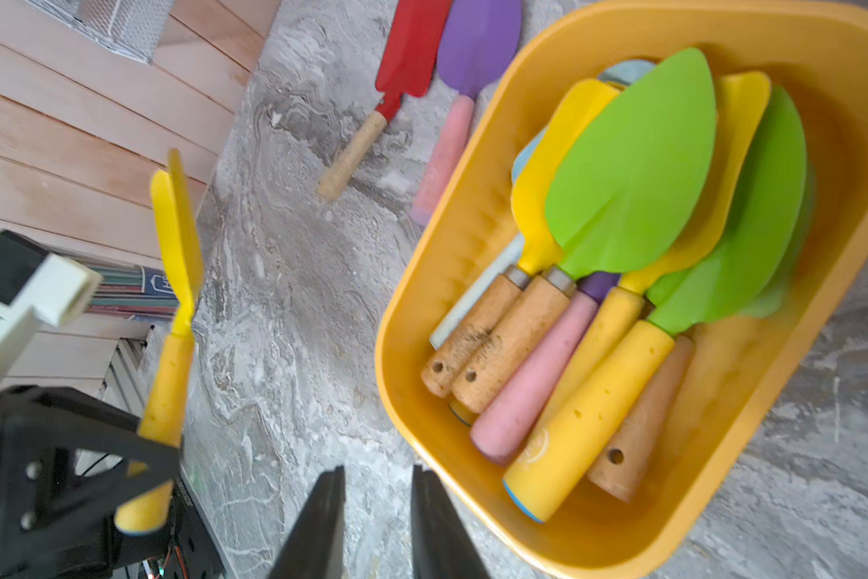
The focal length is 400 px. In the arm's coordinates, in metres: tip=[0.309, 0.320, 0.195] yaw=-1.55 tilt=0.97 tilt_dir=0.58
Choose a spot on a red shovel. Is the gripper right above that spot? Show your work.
Red shovel: at (405, 72)
Going straight down, the gripper lands at: (543, 448)
Error right in the image: about -0.103 m
Error up in the image: about 0.290 m
Image right, in the arm's axes = (cos(yaw), sin(yaw)) = (cos(-1.55), sin(-1.55)) = (0.021, -1.000)
Image up, in the arm's axes = (-sin(yaw), cos(yaw)) = (1.000, 0.021)
Move = error right * image right + error up * image up = -0.103 * (0.021, -1.000) + 0.290 * (1.000, 0.021) = (0.288, 0.109) m
Goal = tip + move = (0.309, 0.320) + (0.288, 0.109) = (0.597, 0.429) m
Length of the move = sqrt(0.288^2 + 0.109^2) = 0.308 m
Lined up (within 0.02 m)? 0.308 >= 0.02, so no
